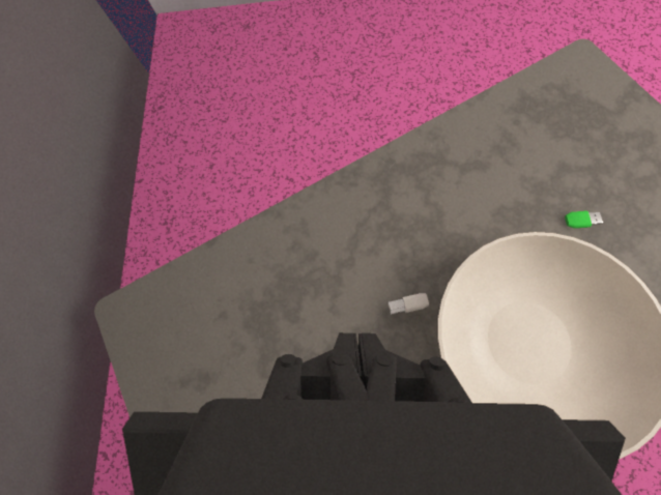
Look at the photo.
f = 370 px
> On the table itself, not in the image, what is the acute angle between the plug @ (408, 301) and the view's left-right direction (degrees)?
12
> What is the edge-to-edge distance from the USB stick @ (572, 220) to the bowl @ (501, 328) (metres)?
0.052
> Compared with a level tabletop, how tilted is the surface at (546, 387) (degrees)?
6
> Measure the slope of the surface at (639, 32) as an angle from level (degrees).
0
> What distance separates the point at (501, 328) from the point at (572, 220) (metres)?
0.142
